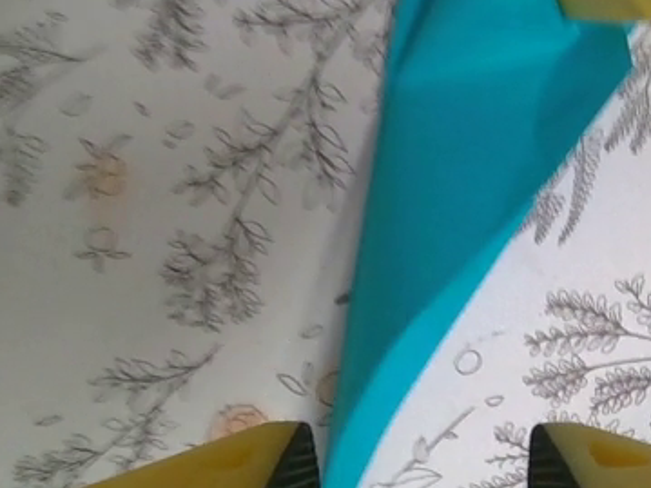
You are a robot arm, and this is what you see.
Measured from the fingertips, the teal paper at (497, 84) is 92 mm away.
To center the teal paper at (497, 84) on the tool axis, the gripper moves 17 mm right and 24 mm up.
